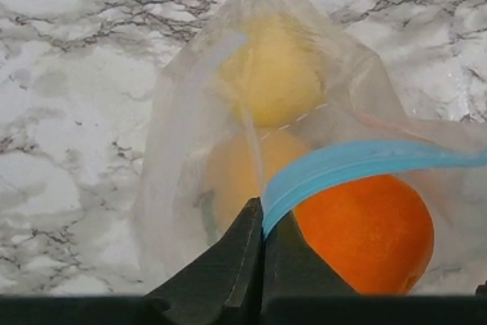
If a level laser beam moves downward across the image from its top, which of the orange seen at x=369, y=226 or the yellow fruit seen at x=271, y=79 does it cross first?
[A] the yellow fruit [B] the orange
A
In 'from the camera, the orange seen at x=369, y=226 is on the ___ of the yellow fruit seen at x=271, y=79', which option is incorrect, left or right?
[A] left [B] right
A
Sweeping a ruler's edge top-to-bottom across the picture, which object does it meet first, the orange seen at x=369, y=226 or the yellow fruit seen at x=271, y=79?
[A] the orange [B] the yellow fruit
B
Splitting the image down the middle, would the right piece hold more or less of the orange seen at x=369, y=226 than the left piece?
[A] more [B] less
A
Subtracting the camera distance of the yellow fruit seen at x=271, y=79 from that of the orange seen at x=369, y=226, is the result positive or negative?
[A] positive [B] negative
B
If a sonar at the camera pinged, whose echo would come back last, the orange seen at x=369, y=226 or the yellow fruit seen at x=271, y=79?
[A] the yellow fruit [B] the orange
A
